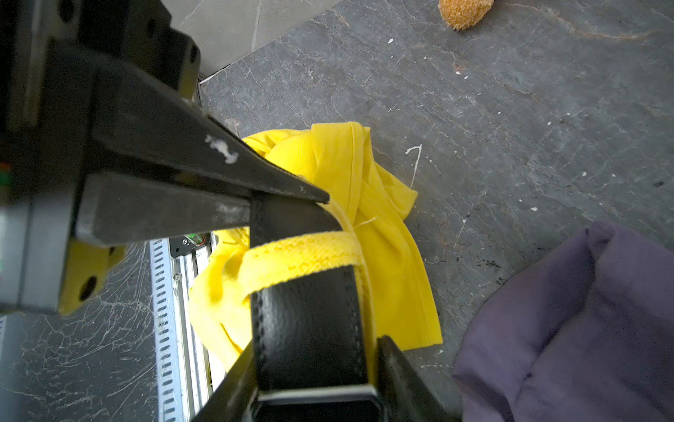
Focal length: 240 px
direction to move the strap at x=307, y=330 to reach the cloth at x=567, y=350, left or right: right
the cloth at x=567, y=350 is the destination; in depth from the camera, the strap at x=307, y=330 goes farther
